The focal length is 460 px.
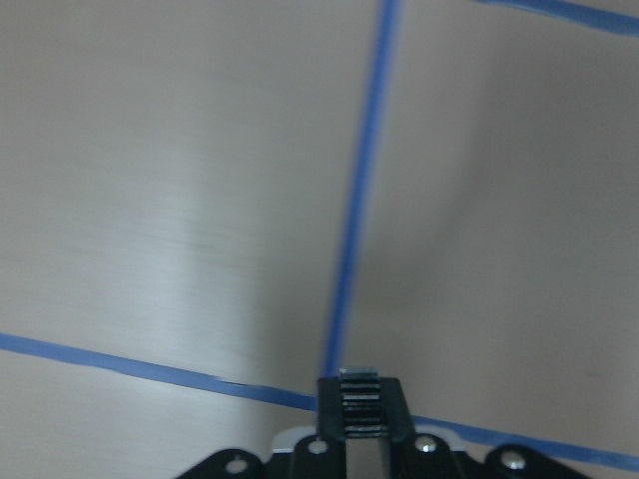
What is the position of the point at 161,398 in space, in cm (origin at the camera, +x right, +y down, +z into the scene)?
(-9.6, 9.4, 27.6)

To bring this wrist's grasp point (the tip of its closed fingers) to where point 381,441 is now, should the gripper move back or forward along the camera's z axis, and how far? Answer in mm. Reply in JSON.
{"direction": "back", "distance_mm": 39}

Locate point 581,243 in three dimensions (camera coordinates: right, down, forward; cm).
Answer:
(14.5, 0.1, 25.9)

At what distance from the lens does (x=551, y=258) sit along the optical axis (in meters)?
0.260

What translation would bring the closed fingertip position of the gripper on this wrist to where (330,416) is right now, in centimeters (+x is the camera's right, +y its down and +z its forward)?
(-1.0, -0.8, -2.9)

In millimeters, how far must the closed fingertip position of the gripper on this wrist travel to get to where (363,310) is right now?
108

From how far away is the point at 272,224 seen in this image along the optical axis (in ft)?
0.852

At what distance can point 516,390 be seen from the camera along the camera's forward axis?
0.272 m

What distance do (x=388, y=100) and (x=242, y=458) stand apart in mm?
198

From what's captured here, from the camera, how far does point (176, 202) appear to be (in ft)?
0.848

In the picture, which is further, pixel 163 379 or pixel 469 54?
pixel 163 379

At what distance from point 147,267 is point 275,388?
102 millimetres

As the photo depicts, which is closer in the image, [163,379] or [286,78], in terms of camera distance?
[286,78]

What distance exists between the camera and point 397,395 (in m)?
0.143

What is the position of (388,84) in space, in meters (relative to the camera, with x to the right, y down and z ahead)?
(0.036, -0.084, 0.248)

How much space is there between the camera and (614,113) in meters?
0.248

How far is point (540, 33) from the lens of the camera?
243mm

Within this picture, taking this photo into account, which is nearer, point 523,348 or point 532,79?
point 532,79

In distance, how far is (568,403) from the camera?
27.2 centimetres

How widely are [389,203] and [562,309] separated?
0.384 feet

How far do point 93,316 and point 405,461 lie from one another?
0.731 ft

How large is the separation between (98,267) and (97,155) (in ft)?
0.209

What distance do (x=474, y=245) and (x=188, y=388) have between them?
0.611 ft

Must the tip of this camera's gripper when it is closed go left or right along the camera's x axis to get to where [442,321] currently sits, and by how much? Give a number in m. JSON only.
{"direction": "right", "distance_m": 0.057}

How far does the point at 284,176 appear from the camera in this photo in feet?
0.839
